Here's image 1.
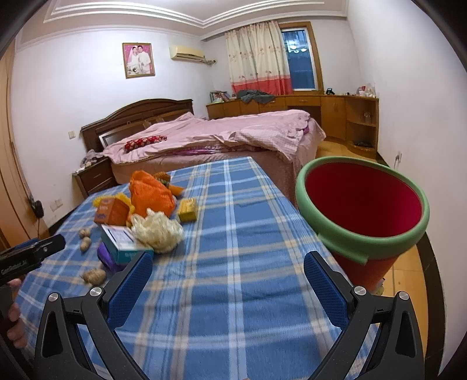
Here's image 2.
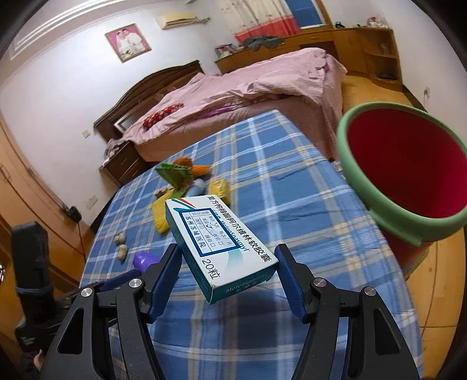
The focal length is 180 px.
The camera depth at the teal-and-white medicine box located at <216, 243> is 0.4 feet.
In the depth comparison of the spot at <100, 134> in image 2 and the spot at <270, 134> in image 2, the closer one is the spot at <270, 134> in image 2.
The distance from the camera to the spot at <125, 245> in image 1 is 0.6 feet.
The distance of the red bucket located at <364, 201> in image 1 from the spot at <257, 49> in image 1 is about 11.9 feet.
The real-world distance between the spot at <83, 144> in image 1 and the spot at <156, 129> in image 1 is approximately 3.3 feet.
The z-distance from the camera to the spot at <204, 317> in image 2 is 0.5 feet.
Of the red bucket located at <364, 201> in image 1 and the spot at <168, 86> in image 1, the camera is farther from the spot at <168, 86> in image 1.
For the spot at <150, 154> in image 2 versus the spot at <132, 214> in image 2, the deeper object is the spot at <150, 154> in image 2.
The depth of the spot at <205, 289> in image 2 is 0.3 feet.
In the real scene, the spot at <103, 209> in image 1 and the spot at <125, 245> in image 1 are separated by 0.4 feet, point to point.
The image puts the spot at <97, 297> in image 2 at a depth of 0.2 feet.
